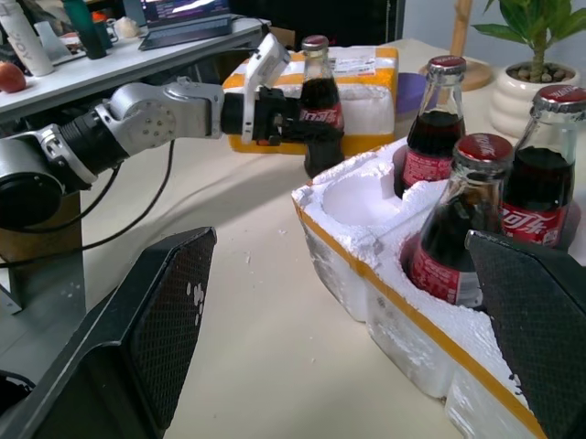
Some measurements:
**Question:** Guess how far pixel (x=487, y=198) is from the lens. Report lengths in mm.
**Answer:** 196 mm.

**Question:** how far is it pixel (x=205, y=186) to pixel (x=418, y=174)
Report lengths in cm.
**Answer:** 31.3 cm.

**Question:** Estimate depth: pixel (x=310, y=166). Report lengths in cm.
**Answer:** 48.3 cm.

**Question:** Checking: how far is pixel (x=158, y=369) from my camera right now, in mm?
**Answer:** 66 mm.

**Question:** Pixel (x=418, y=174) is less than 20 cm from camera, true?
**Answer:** No.

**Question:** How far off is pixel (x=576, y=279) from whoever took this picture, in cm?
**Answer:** 6.7 cm.

